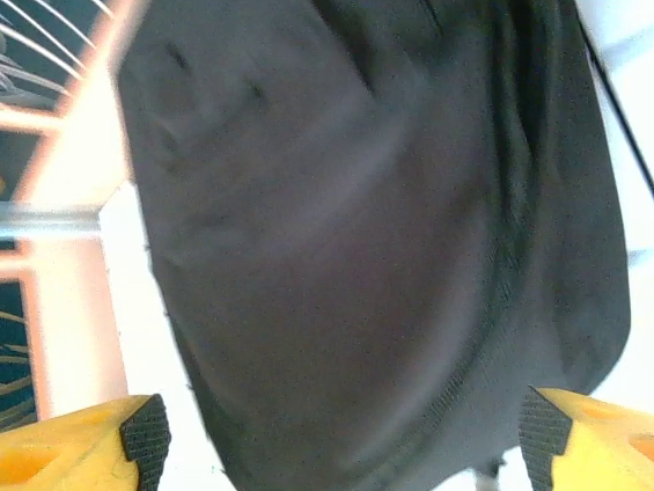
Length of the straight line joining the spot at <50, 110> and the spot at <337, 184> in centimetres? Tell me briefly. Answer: approx 42.8 centimeters
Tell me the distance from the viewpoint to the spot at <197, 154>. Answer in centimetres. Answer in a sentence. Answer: It's 33.4 centimeters away.
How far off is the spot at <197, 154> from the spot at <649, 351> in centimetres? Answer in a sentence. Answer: They're about 30.3 centimeters apart.
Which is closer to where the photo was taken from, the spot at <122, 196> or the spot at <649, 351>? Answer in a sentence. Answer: The closer one is the spot at <649, 351>.
